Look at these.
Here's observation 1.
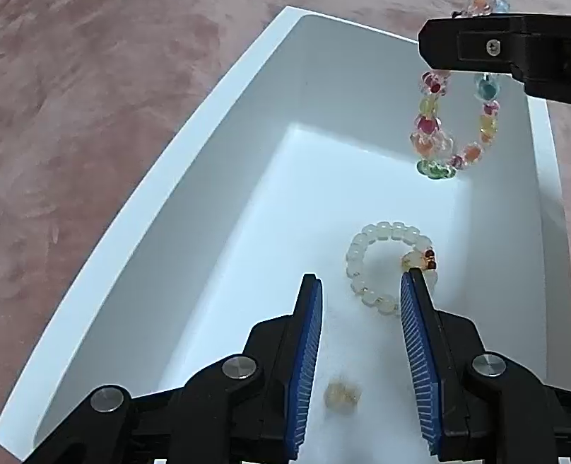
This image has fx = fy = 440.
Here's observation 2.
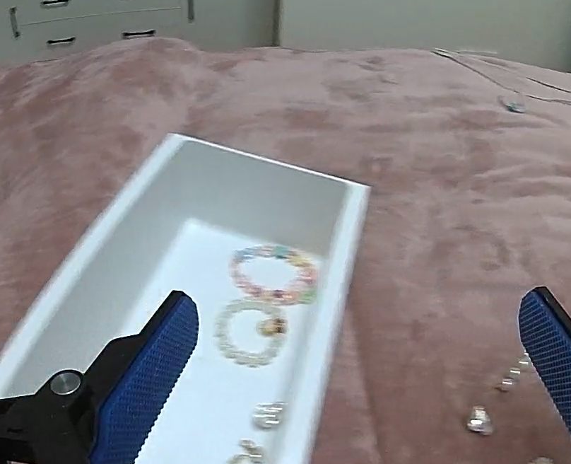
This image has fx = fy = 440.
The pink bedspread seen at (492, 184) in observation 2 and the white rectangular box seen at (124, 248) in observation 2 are 44.9 centimeters apart.
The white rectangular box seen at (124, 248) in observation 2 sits 32.3 centimeters from the camera.
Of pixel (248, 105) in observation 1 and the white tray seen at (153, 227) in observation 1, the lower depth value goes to the white tray seen at (153, 227) in observation 1.
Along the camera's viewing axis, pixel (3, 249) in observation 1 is 25.6 centimeters out.
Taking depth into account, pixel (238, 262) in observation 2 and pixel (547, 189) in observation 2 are 41.8 centimeters apart.
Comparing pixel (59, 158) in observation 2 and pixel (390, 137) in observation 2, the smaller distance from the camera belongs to pixel (59, 158) in observation 2.
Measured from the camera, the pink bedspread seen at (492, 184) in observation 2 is 52.1 centimeters away.
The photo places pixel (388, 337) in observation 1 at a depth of 24.3 centimeters.
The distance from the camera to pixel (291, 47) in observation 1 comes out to 25.9 centimeters.
